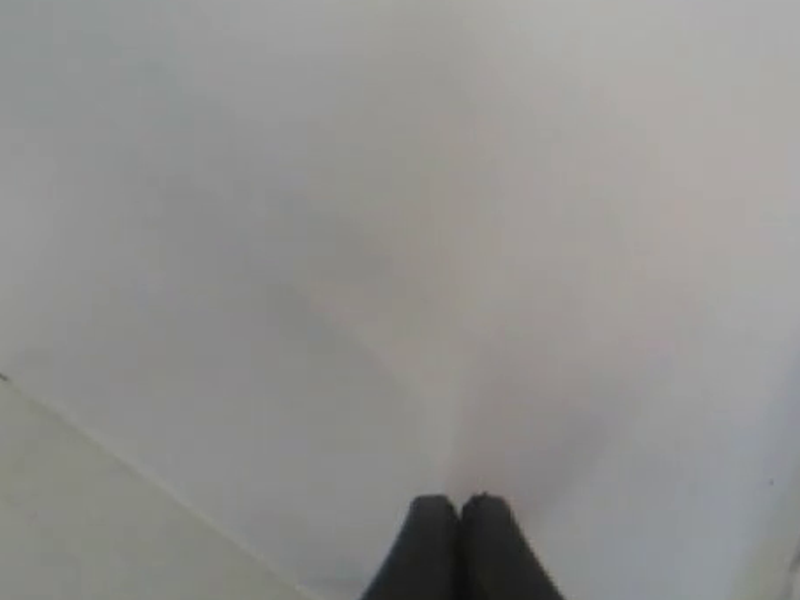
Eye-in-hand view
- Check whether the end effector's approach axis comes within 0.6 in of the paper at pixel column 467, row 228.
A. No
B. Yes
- A
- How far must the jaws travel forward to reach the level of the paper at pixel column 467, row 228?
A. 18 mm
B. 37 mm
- B
